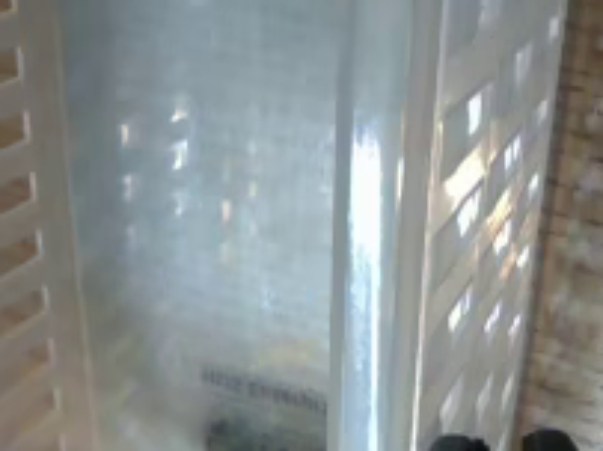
So how much further back is the spot at <144, 37> than the spot at <601, 304>, then?
=> 3.0 centimeters
So how much further back is the spot at <81, 63> than the spot at <580, 40>, then?
=> 5.8 centimeters
So how much further back is the spot at <37, 375> than the spot at <227, 81>, then?
=> 3.9 centimeters
Depth of the spot at <31, 72> from the viewer?
=> 21.0 centimeters
How far is the spot at <601, 304> away from the spot at <81, 63>?
=> 11.8 centimeters
